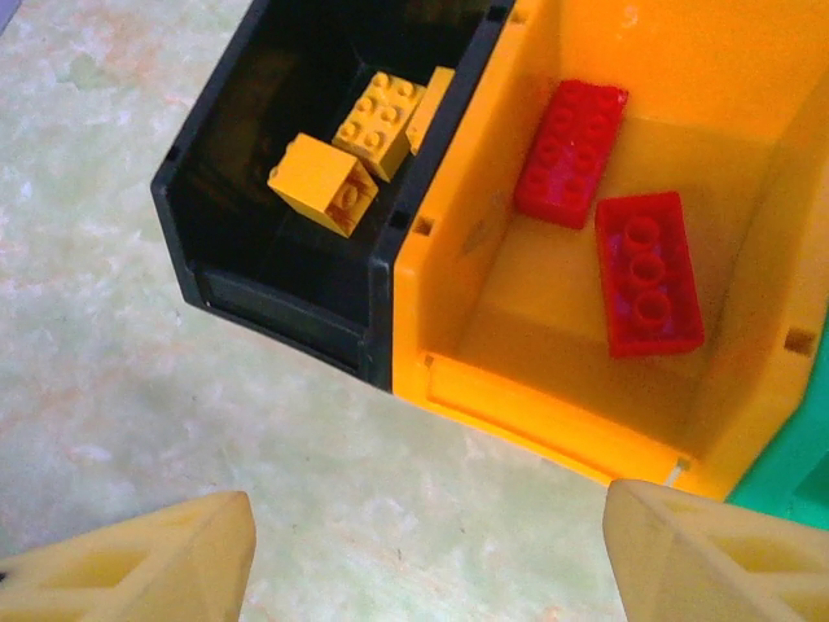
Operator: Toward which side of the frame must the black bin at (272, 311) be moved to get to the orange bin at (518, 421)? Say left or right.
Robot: Right.
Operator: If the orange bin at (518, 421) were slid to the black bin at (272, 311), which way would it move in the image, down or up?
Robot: Up.
